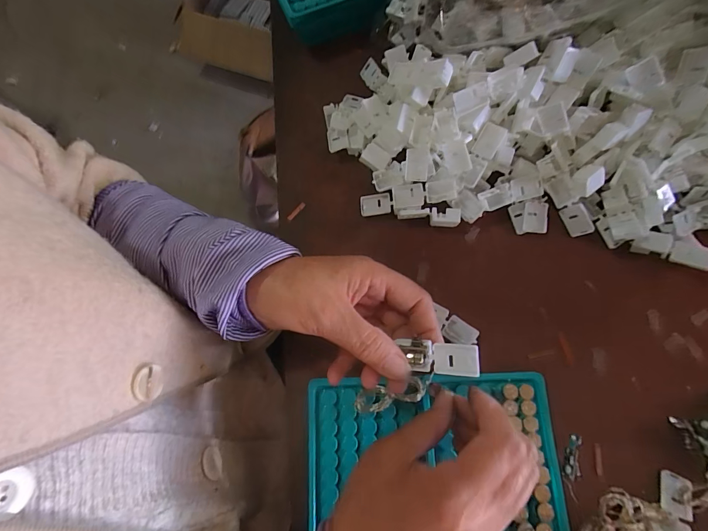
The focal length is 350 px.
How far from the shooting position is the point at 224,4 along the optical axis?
1.400 metres

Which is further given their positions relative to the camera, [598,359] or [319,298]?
[598,359]

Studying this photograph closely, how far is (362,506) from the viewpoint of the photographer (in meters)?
0.203

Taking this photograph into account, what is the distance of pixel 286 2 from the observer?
35.1 cm

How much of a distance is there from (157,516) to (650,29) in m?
0.525

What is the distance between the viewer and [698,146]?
0.971 feet

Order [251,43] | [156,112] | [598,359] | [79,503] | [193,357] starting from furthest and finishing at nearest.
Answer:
[156,112]
[251,43]
[598,359]
[193,357]
[79,503]

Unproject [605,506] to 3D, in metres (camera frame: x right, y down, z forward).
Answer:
(0.170, 0.163, 0.241)

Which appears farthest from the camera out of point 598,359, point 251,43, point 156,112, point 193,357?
point 156,112

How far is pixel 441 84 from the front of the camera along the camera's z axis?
0.954 feet

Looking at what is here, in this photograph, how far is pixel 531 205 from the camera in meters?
0.325

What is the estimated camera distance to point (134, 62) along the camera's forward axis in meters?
1.486

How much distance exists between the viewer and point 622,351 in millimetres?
297

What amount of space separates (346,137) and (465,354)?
0.756ft

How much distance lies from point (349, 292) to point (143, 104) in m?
1.676

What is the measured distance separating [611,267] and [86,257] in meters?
0.404

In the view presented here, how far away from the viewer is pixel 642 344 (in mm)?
299

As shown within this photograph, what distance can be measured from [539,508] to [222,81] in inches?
58.46

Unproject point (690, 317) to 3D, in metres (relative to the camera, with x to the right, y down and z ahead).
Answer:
(0.287, 0.044, 0.305)

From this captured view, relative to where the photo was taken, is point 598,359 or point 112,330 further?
point 598,359

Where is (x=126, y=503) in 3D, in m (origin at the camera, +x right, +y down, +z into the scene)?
(-0.130, 0.136, 0.198)

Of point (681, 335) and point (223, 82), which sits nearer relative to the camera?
point (681, 335)

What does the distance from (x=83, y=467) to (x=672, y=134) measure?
19.10 inches
